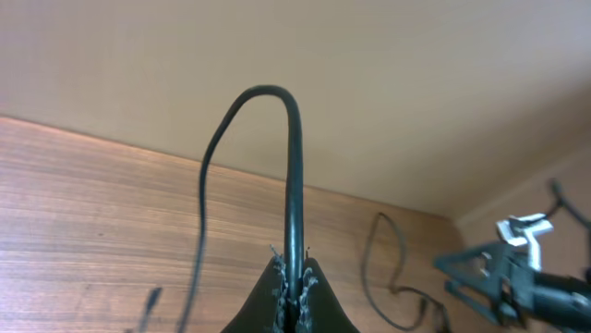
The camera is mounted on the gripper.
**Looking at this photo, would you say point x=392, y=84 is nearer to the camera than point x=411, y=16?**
No.

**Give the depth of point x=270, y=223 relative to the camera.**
25.8 inches.

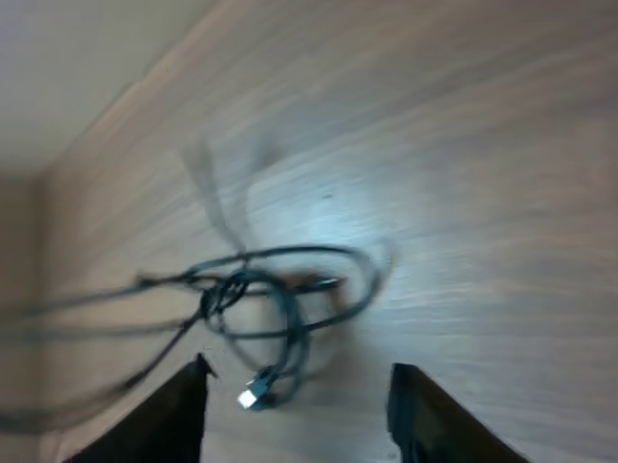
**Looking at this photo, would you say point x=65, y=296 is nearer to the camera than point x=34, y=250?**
Yes.

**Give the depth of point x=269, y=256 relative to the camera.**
16.6 inches.

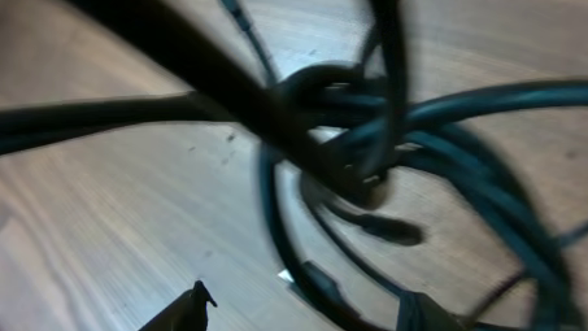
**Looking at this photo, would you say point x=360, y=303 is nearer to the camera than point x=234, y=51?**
Yes.

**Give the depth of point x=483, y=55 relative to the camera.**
12.3 inches.

